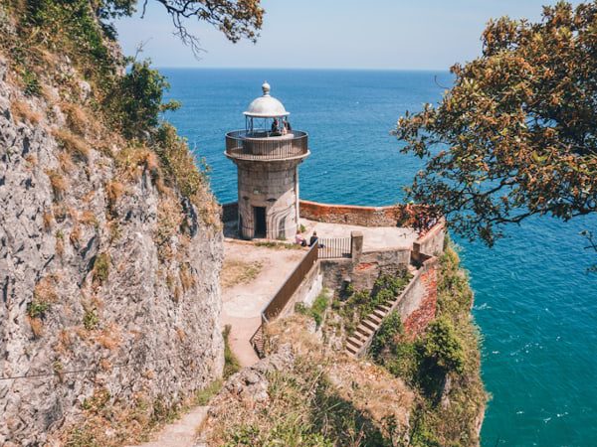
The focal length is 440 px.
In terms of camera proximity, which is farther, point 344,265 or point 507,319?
point 507,319

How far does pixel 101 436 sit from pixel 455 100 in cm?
868

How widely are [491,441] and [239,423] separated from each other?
15443 millimetres

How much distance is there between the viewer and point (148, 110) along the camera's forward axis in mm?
12338

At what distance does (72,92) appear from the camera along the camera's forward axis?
975 cm

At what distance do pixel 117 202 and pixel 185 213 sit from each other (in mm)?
3248

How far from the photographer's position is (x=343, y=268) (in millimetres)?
21615

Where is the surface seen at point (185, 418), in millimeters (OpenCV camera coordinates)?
(-2509, 4357, 9817)

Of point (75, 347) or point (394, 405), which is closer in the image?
point (75, 347)

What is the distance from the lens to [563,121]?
25.5 feet

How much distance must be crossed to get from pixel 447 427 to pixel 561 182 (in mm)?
14373

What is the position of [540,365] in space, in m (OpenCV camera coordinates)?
(13.02, 7.62, 22.91)

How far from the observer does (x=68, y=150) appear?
8.47 metres

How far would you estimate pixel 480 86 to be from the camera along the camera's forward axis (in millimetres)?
8098

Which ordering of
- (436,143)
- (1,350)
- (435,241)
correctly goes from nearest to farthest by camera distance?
(1,350), (436,143), (435,241)

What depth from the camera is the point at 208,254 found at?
45.5 ft

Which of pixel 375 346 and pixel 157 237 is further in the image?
pixel 375 346

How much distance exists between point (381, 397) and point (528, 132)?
33.1 ft

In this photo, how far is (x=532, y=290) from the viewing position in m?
29.1

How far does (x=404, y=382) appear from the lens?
721 inches

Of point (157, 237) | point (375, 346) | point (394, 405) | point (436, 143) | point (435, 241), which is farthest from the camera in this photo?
point (435, 241)

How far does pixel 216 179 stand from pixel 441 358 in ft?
115

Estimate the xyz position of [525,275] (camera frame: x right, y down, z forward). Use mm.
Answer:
(16505, 3792, 30999)
